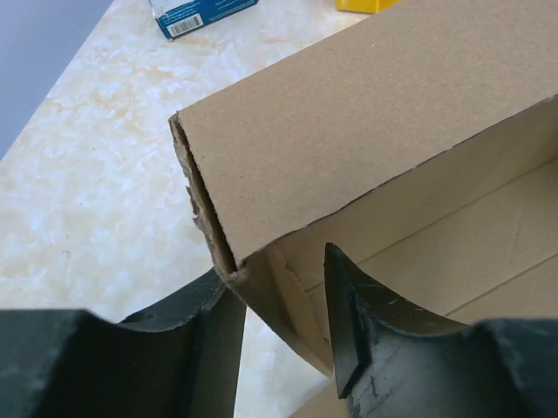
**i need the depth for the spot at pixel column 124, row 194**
Approx. 321 mm

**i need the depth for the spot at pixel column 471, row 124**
Approx. 102 mm

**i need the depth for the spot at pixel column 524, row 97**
Approx. 104 mm

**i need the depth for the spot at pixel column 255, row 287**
Approx. 99 mm

